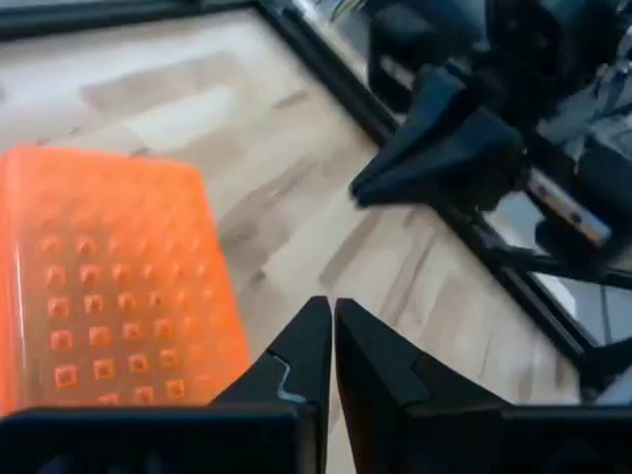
which one is more distant point (x=452, y=274) or point (x=331, y=329) Answer: point (x=452, y=274)
which one is more distant point (x=416, y=267) or point (x=340, y=66) Answer: point (x=340, y=66)
Measure the straight-line distance from point (x=478, y=303) to point (x=452, y=274). [mm] Answer: 52 mm
Give me the range from the camera to point (x=478, y=303). [mm] Answer: 581 mm
In this picture, how far from the camera is point (x=585, y=377) (mm)? Answer: 657 mm
How far from the camera would you say point (x=510, y=328) is (mm)? Answer: 596 mm
Using depth, how far is point (x=585, y=377) from point (x=340, y=66) (mm)? Answer: 591 mm
